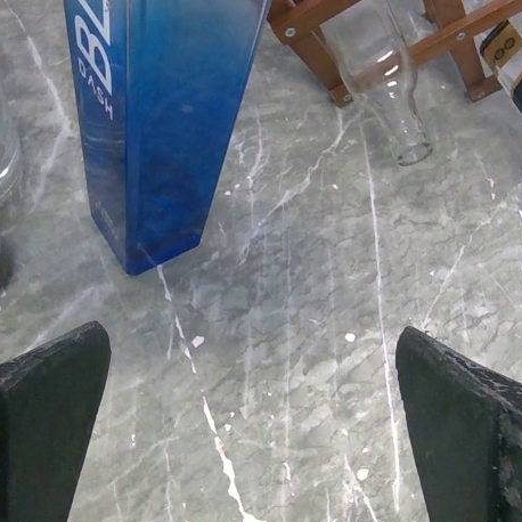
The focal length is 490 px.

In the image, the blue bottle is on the left.
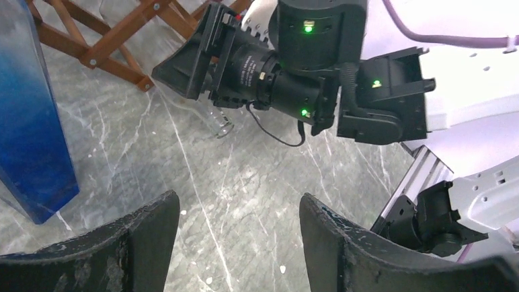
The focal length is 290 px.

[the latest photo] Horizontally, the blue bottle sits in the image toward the left.
